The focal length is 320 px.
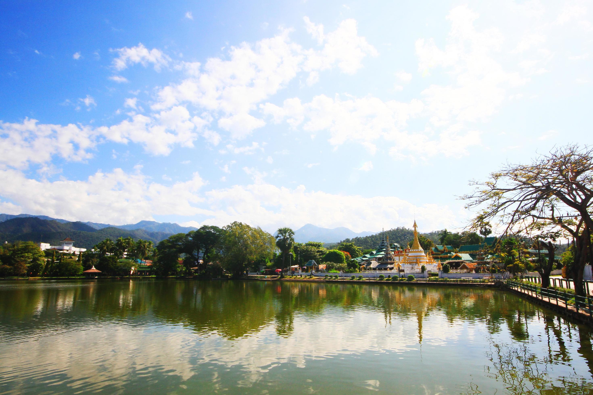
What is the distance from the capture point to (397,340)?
38.7 ft

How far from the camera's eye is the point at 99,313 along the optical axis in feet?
59.6

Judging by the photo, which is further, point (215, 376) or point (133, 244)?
point (133, 244)

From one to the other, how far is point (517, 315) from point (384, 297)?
10714 millimetres

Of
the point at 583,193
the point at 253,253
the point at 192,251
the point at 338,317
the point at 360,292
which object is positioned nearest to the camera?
the point at 583,193

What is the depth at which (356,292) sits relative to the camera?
31516 millimetres

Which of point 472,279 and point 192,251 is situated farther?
point 192,251

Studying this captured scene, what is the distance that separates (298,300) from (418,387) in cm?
1791

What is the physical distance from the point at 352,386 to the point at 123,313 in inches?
604

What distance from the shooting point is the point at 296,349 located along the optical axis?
1059 cm

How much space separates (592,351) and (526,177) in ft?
19.4

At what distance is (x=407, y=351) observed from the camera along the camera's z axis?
34.1 feet

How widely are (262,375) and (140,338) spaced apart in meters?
6.41

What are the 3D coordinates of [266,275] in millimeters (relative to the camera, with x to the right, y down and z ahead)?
(-5808, 14878, 61562)

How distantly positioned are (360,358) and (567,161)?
10.0 meters

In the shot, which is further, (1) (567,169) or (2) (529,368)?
(1) (567,169)

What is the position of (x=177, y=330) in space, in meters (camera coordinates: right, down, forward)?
(-5.01, 5.61, 13.57)

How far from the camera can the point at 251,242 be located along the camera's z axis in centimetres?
5631

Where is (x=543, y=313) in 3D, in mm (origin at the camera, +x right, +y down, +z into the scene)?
(13180, 6168, 17156)

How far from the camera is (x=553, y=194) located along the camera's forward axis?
39.8 feet

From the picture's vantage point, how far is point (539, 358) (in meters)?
9.52

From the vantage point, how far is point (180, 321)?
1552 cm

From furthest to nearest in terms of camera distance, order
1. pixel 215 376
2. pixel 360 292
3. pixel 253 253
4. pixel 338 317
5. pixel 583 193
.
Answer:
pixel 253 253 > pixel 360 292 > pixel 338 317 > pixel 583 193 > pixel 215 376
